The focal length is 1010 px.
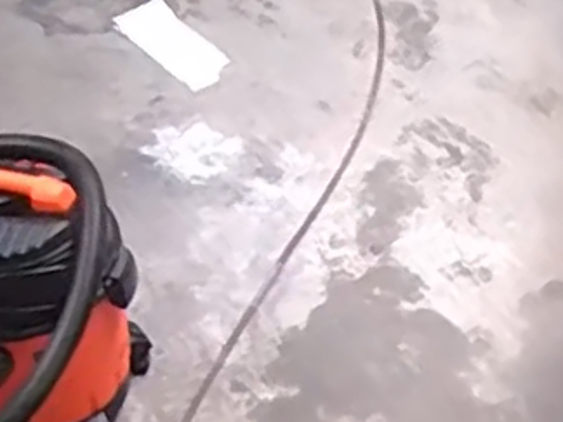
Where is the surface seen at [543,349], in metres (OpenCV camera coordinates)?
(0.453, 0.242, 1.833)

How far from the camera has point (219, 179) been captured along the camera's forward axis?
2268 mm

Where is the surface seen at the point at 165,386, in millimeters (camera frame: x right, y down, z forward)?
(-207, 314, 1805)

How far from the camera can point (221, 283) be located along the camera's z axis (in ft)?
6.54

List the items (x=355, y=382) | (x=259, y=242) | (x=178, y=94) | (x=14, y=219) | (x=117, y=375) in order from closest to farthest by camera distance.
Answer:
(x=14, y=219)
(x=117, y=375)
(x=355, y=382)
(x=259, y=242)
(x=178, y=94)

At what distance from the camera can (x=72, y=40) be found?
265.3cm

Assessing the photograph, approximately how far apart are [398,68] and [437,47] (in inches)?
5.27

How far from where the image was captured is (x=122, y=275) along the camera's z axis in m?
1.49

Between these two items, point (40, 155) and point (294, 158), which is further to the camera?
point (294, 158)

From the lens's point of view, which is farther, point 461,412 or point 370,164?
point 370,164

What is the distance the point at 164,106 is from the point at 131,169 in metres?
0.35

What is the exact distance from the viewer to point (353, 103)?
2.43 metres

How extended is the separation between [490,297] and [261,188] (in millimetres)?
556

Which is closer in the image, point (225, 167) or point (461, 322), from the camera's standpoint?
point (461, 322)

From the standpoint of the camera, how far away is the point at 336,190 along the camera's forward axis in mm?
2185

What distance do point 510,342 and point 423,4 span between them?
119.5 cm

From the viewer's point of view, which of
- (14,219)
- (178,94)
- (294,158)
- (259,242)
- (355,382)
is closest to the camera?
(14,219)

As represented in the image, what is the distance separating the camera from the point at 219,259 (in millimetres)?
2080

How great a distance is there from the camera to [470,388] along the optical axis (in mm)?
1799

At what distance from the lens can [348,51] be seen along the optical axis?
261.6 centimetres

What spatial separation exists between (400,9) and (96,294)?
1569 millimetres

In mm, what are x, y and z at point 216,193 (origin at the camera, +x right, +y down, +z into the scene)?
(-143, -38, 2210)

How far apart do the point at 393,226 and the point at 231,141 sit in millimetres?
438
